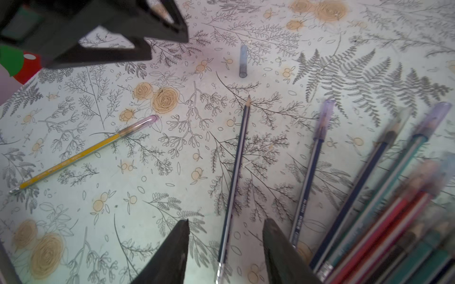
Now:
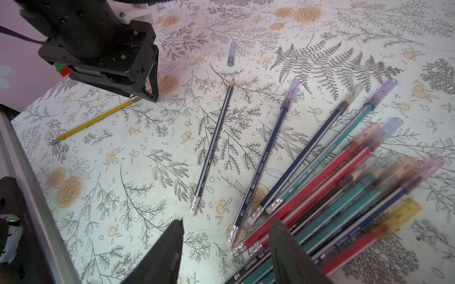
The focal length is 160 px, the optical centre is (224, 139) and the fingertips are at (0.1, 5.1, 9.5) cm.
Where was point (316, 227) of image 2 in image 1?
out of view
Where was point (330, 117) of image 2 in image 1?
[378, 152]
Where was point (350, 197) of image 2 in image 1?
[416, 263]
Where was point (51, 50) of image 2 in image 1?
out of view
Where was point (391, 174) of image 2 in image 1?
out of view
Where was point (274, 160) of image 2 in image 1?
[312, 208]
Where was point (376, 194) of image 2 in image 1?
[445, 258]
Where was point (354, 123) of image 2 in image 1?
[407, 160]
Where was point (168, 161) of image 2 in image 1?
[177, 210]
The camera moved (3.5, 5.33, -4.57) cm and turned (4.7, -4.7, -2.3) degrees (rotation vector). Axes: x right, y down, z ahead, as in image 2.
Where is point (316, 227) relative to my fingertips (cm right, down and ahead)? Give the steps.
In image 1: out of view, so can't triangulate
Estimated depth ≈ 14.4 cm
Right of the camera ≈ 8.2 cm
Down from the camera ≈ 7.4 cm
Offset = (right, down, depth) - fingertips = (8.2, 7.4, 14.4) - (0.1, 5.1, 9.5) = (8.1, 2.3, 4.9) cm
Between the fingers? no
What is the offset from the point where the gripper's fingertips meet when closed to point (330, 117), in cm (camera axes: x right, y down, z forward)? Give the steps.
In image 1: (378, 152)
Lens distortion: small
With the camera's turn undone = (378, 152) rotated by (-4.7, 4.7, 2.3) degrees = (407, 174)
Parallax in x = 407 - 330 = 77 px
Pixels from centre = 407 - 224 = 183 px
Depth = (focal length × move right - pixels from centre × move ahead) / parallax = (160 × 3.5 - 183 × (-4.57)) / 77 = (560 - (-836.31)) / 77 = 1396.31 / 77 = 18.1 cm
Right of the camera ≈ 12.0 cm
Down from the camera ≈ -2.3 cm
Offset = (right, down, depth) - fingertips = (12.0, -2.3, 18.1) - (0.1, 5.1, 9.5) = (11.9, -7.4, 8.6) cm
Between the fingers? no
